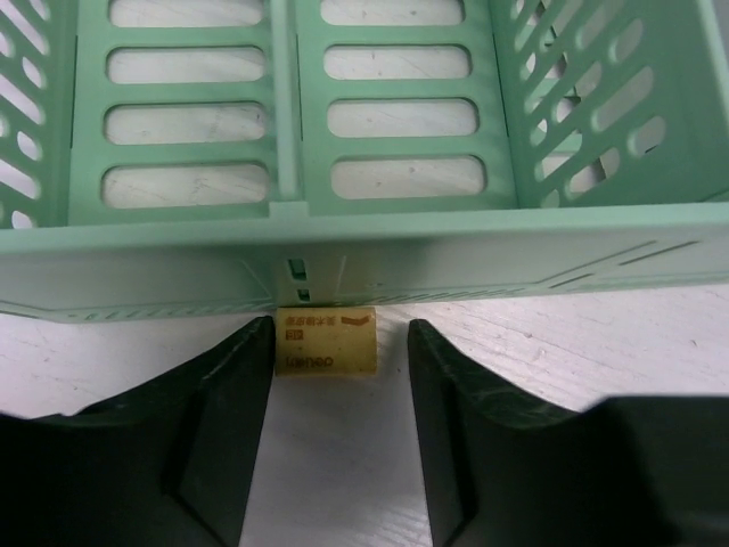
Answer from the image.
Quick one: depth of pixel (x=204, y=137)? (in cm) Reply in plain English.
In camera coordinates, pixel (x=204, y=137) has a depth of 16.3 cm.
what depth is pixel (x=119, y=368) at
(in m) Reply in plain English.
The camera sees pixel (x=119, y=368) at a depth of 0.147 m.
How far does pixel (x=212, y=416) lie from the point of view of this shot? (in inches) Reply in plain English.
The estimated depth of pixel (x=212, y=416) from the camera is 3.4 in.
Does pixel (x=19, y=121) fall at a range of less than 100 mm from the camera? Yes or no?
No.
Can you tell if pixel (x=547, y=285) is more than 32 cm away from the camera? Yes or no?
No.
